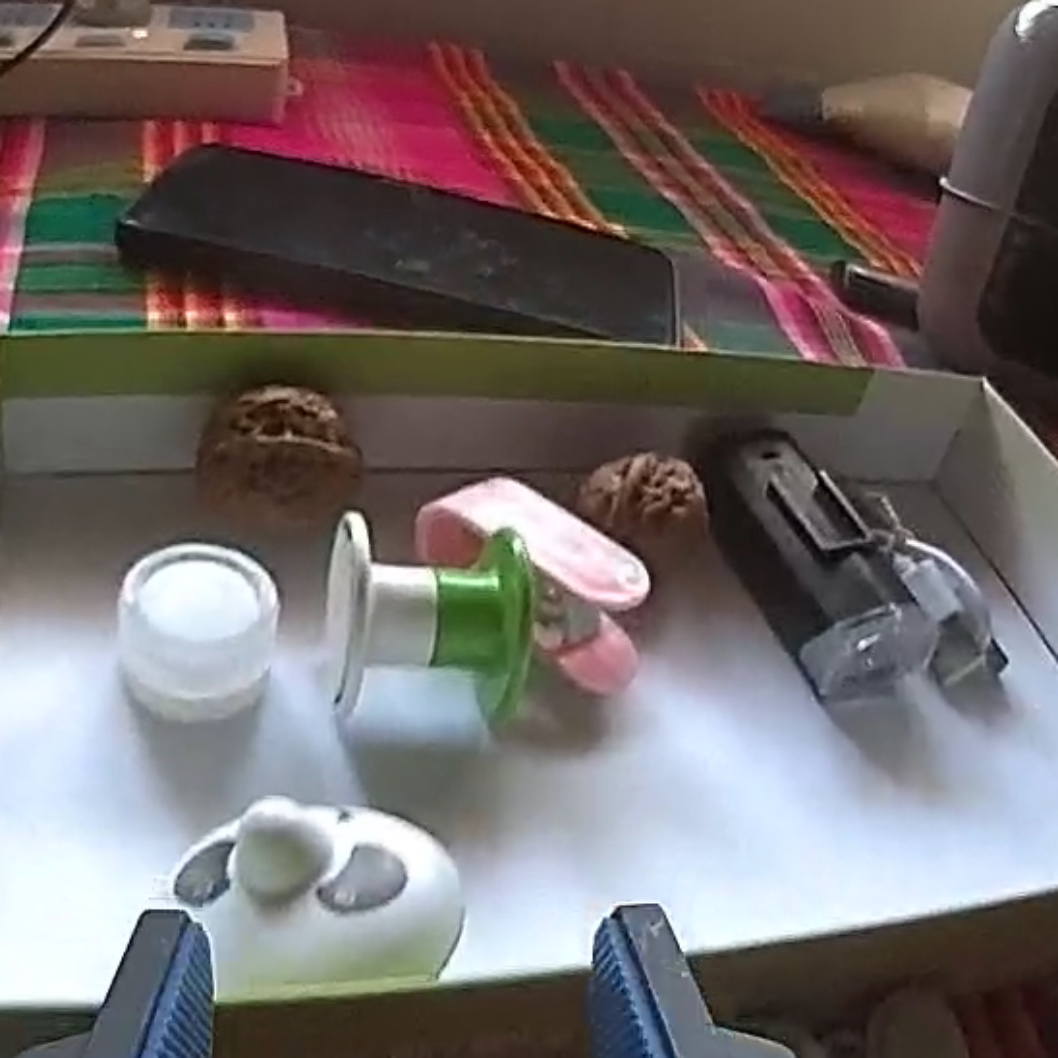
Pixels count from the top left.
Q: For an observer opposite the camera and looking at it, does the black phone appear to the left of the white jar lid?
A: Yes
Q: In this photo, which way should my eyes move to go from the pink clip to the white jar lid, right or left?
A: Left
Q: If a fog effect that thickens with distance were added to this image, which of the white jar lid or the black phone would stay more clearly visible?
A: The white jar lid
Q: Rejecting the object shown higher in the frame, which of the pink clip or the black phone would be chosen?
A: The pink clip
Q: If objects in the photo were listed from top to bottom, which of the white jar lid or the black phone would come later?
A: The white jar lid
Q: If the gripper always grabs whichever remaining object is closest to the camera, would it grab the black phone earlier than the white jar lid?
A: No
